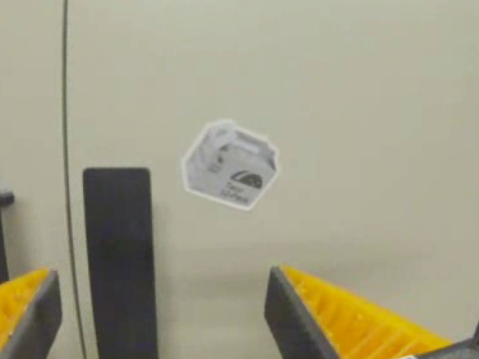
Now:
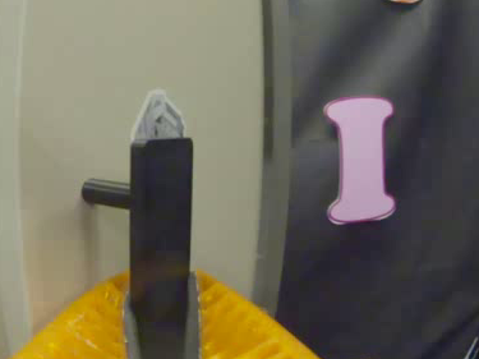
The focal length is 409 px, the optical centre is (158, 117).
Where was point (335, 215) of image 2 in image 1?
hidden
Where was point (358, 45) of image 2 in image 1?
hidden
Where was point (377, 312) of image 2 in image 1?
hidden
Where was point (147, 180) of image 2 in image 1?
moved
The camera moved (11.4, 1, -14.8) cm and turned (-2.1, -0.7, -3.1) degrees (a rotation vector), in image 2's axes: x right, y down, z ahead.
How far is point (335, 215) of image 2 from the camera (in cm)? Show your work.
Same point in image 1: hidden, so can't triangulate
Depth by eye ~ 82.6 cm
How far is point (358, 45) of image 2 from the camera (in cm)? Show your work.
Same point in image 1: hidden, so can't triangulate
Depth by eye ~ 84.9 cm
